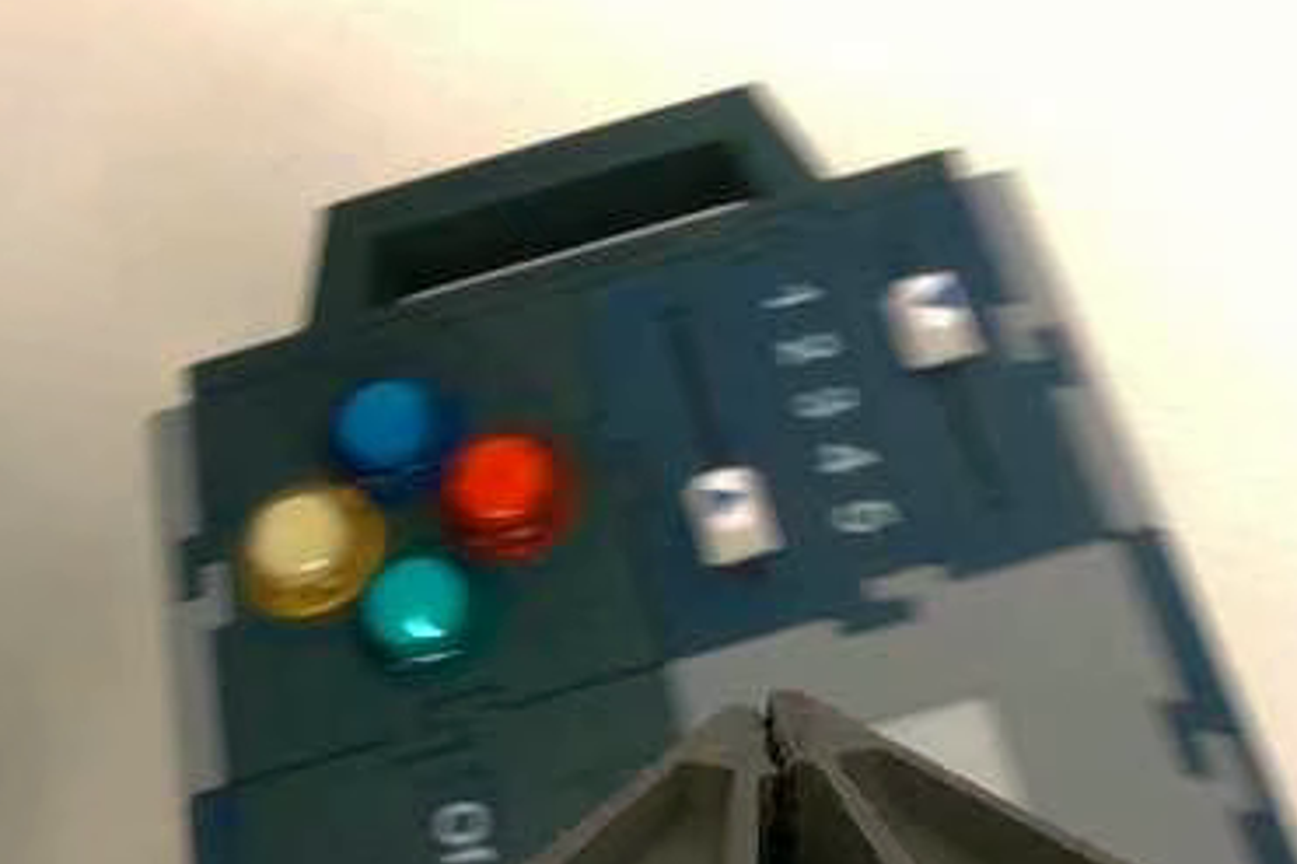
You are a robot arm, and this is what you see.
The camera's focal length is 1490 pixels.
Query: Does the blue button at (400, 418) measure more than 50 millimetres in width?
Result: no
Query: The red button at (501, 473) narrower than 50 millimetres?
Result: yes
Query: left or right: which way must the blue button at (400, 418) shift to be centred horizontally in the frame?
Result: right
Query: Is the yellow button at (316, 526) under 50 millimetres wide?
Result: yes
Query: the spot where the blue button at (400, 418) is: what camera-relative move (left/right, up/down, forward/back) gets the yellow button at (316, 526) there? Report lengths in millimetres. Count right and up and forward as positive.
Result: (+17, +25, +9)
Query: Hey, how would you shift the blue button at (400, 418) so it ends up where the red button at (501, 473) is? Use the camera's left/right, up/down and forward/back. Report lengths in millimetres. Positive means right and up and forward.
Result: (+25, -13, -11)
